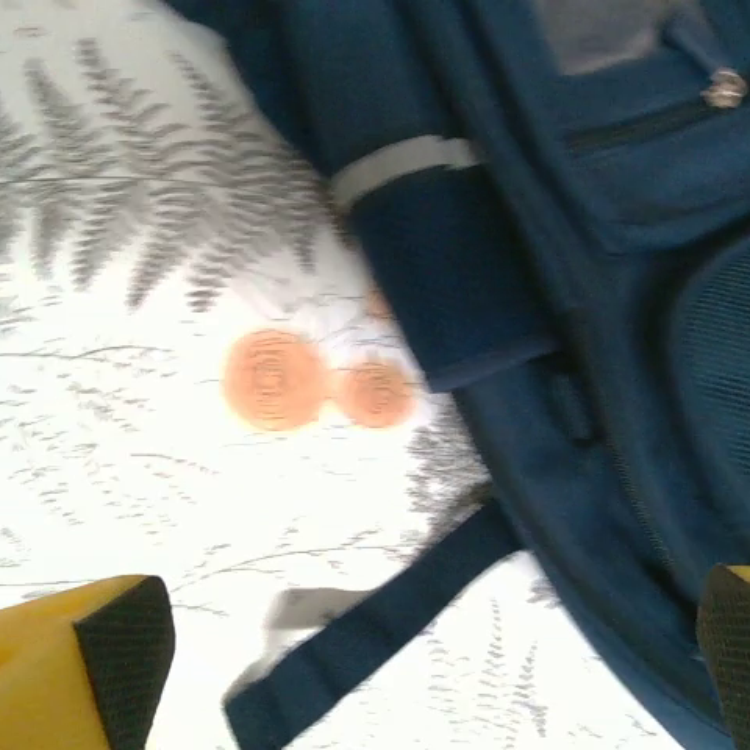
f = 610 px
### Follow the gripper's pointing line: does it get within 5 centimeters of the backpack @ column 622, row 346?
No.

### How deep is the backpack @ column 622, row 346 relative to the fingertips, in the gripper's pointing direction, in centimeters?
12.0

